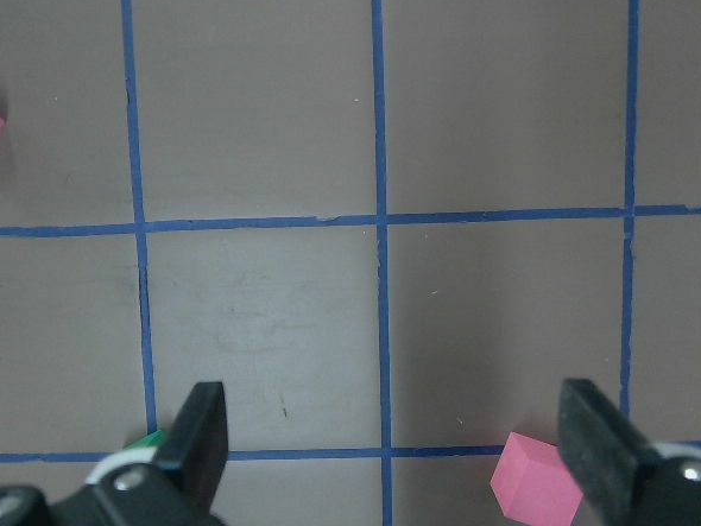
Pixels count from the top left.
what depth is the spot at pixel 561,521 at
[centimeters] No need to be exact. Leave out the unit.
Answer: 51
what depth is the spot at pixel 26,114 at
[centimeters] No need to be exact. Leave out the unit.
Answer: 54
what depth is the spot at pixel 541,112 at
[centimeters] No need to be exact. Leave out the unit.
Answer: 53
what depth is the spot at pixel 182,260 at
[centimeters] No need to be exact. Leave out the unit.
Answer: 55
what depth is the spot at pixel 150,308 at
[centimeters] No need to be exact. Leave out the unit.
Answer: 55
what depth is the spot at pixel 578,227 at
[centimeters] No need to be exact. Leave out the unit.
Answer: 54
